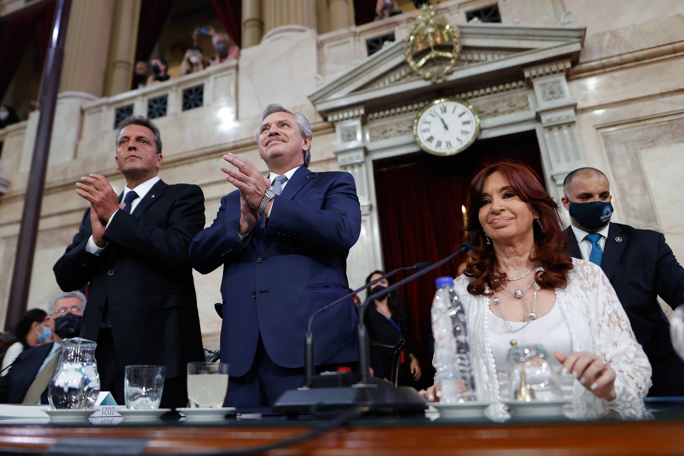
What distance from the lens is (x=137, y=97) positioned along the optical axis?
6402 millimetres

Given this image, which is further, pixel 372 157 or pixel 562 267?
pixel 372 157

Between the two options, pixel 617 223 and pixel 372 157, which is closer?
pixel 617 223

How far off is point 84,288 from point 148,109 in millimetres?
2388

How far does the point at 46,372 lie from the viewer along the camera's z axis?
8.63 feet

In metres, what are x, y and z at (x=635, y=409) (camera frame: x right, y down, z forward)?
(0.47, 0.29, 0.79)

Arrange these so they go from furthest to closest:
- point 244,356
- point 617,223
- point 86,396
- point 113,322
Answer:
point 617,223 > point 113,322 > point 244,356 > point 86,396

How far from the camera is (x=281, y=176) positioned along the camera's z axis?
6.10ft

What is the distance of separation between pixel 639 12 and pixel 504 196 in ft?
13.1

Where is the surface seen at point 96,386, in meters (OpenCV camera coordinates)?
(-0.59, 0.38, 1.19)

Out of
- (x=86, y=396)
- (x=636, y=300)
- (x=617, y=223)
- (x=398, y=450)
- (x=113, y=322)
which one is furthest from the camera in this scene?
(x=617, y=223)

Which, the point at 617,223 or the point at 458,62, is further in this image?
the point at 458,62

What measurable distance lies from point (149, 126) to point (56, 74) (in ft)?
9.76

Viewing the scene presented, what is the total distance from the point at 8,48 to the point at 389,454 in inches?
442

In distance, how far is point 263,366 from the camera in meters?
1.48

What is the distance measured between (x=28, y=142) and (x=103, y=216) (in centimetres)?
593

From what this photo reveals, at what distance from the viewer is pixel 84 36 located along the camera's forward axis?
7.43m

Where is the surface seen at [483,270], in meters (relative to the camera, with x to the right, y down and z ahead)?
(0.48, 0.15, 1.66)

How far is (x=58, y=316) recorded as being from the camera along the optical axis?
10.9 feet

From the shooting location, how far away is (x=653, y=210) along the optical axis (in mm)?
3906

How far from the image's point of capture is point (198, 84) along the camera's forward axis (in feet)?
19.9

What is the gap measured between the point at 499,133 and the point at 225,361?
3.78 m

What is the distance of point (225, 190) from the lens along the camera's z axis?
531cm
